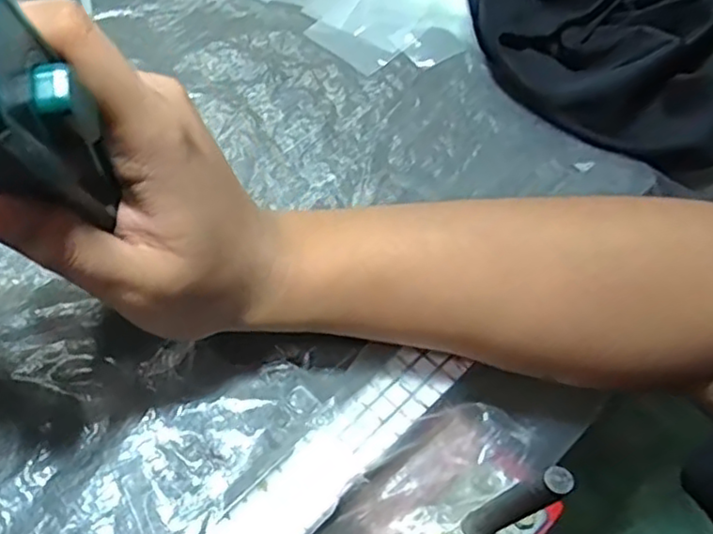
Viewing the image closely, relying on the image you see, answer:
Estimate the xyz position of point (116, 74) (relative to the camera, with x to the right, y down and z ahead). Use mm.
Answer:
(-74, -58, 197)

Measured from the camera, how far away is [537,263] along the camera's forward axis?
282 millimetres

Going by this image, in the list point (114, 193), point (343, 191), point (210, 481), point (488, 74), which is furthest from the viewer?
point (488, 74)

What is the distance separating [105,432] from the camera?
26.5 centimetres

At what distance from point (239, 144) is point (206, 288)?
0.15 meters

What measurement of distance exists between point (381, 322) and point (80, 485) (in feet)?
0.47

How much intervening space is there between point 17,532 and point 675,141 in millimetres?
393

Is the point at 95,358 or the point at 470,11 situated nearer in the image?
the point at 95,358

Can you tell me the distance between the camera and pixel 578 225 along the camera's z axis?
292 mm

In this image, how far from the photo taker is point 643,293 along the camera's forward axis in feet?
0.93

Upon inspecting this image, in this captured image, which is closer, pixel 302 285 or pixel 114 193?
pixel 114 193

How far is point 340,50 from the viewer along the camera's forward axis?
0.42 meters

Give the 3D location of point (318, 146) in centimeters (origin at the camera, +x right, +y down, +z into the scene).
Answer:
(-2.3, -6.6, 37.6)

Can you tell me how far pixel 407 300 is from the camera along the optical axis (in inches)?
10.77

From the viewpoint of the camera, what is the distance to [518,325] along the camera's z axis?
0.28 metres

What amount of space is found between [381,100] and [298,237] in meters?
0.16

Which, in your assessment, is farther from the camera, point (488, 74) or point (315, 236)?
point (488, 74)

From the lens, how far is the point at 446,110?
0.41m

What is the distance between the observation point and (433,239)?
280mm

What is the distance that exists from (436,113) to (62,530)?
301 millimetres

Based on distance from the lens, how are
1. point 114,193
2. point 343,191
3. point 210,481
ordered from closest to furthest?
1. point 114,193
2. point 210,481
3. point 343,191

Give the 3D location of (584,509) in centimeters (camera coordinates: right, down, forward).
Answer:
(38.9, 42.3, 116.4)

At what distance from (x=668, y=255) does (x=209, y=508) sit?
8.34 inches
